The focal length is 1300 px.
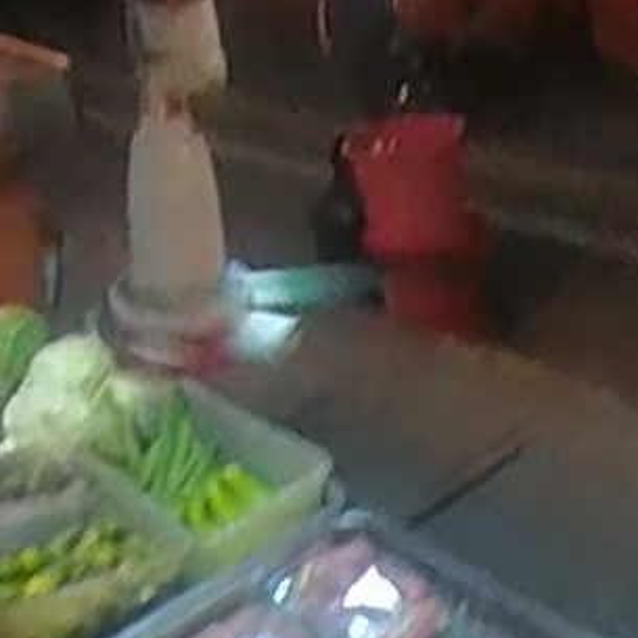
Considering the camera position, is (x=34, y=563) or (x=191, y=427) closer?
(x=34, y=563)

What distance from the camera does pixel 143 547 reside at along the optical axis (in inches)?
44.27

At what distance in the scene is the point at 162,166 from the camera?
714 millimetres

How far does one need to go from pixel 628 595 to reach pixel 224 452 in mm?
1234

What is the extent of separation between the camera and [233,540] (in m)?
1.14

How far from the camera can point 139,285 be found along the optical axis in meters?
0.75

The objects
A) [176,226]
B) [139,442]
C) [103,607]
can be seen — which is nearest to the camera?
[176,226]

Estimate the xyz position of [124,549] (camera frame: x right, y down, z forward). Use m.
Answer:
(-0.167, 0.198, 1.157)

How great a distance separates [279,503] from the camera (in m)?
1.19

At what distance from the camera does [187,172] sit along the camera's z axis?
2.386 feet

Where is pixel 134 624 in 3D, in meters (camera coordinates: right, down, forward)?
(-0.146, 0.243, 1.077)

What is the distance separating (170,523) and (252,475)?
169 millimetres

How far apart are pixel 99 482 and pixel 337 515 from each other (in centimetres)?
22.2

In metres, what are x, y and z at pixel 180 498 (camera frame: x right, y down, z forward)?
(-0.134, 0.175, 1.300)

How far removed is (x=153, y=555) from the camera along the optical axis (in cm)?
111.6

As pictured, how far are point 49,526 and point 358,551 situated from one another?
0.27 meters

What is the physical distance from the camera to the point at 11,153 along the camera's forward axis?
7.200 feet

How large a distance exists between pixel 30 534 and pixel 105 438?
133mm

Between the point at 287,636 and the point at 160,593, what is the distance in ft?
0.36

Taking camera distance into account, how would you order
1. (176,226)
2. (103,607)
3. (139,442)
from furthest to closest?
(139,442)
(103,607)
(176,226)

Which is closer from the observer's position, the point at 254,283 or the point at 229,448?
the point at 254,283

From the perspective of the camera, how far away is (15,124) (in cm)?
215.0

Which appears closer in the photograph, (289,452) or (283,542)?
(283,542)
